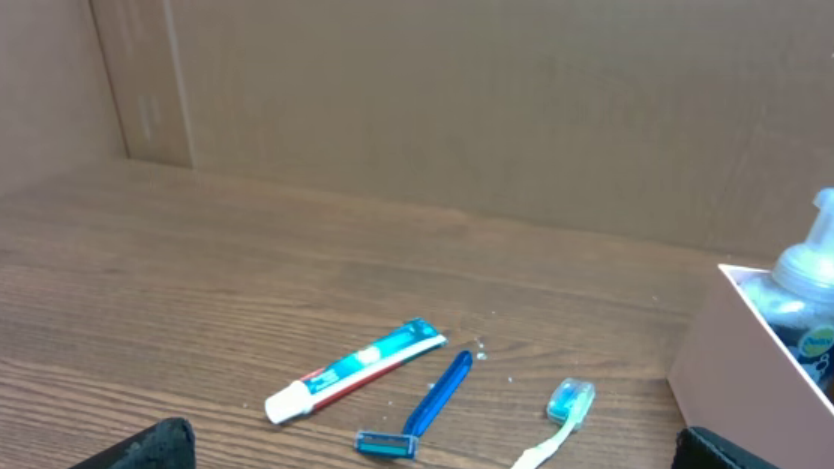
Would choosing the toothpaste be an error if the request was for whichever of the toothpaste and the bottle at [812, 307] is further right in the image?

yes

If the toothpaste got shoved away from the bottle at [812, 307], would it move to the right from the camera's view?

no

